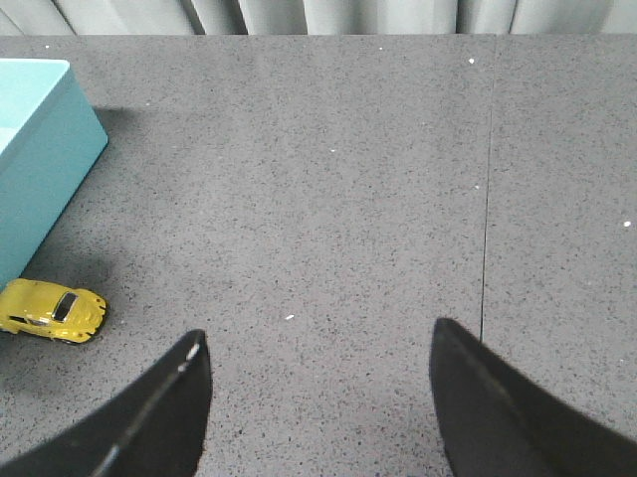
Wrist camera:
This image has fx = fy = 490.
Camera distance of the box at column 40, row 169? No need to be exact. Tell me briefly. It's 48 cm away.
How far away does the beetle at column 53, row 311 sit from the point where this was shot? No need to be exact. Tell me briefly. Close to 41 cm.
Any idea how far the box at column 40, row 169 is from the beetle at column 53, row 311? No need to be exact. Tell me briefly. They're about 15 cm apart.
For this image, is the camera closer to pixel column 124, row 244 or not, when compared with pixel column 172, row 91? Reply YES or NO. YES
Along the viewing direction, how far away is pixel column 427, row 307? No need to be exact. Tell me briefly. 40 cm, roughly.
